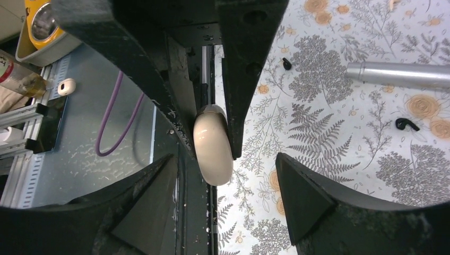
What depth would a depth sensor at the camera report for the silver cylinder in centimeters? 34.2 centimeters
Report the point-to-point distance between the case near (212,151) and the silver cylinder near (398,74). Use centimeters. 34.7 centimeters
how long is the thing, the case
Use centimeters. 5.4 centimeters
For a two-finger grasp, how wide is the case in centimeters? 2.2 centimeters
Estimate depth: the case. Use centimeters. 14.3 centimeters
